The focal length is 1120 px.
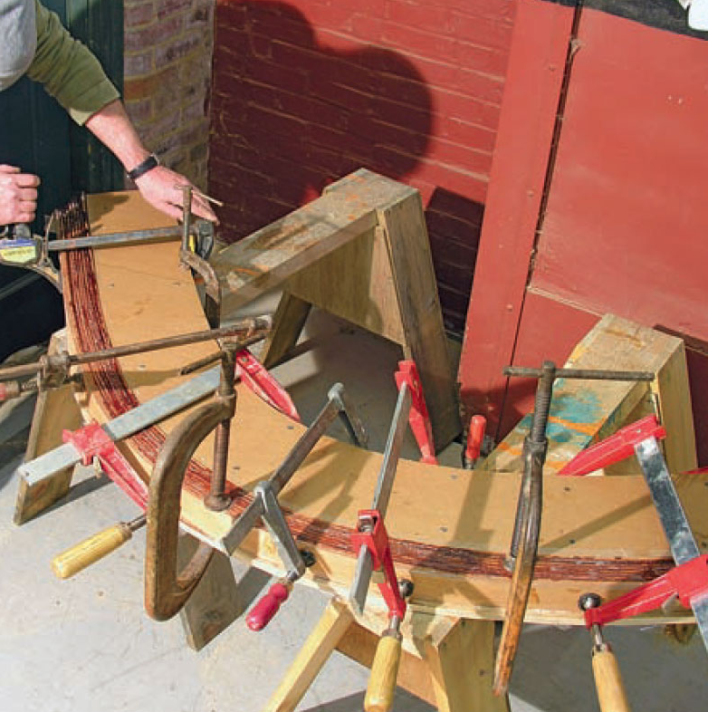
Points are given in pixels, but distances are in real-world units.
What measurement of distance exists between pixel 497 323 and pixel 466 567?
5.90 feet

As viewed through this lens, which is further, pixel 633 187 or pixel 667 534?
pixel 633 187

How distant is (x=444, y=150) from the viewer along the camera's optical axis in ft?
16.2

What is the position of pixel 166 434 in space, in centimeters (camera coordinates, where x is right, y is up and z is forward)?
(-51, -21, 301)

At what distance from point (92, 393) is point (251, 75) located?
259 cm

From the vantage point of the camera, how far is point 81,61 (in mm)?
3904

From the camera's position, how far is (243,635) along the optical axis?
12.5 feet

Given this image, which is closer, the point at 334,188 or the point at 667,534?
the point at 667,534

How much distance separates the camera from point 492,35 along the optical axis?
4581mm

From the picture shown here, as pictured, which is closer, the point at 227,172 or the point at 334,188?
the point at 334,188

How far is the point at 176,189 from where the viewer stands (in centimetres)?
383

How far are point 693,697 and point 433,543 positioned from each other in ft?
4.96

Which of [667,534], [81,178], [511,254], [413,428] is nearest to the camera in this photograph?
[667,534]

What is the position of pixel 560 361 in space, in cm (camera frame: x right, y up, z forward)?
(79, -2, 426)

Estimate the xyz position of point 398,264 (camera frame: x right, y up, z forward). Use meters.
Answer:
(0.17, 0.35, 4.32)

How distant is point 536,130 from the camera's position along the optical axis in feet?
12.7

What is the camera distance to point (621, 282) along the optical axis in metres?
4.03

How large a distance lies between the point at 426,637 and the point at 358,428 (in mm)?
799

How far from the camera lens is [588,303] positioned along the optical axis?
4143 mm

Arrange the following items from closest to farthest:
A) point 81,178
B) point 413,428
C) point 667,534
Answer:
1. point 667,534
2. point 413,428
3. point 81,178

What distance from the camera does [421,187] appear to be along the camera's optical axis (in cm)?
507

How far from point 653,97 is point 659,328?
0.84 metres

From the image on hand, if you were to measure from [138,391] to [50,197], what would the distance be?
207 cm
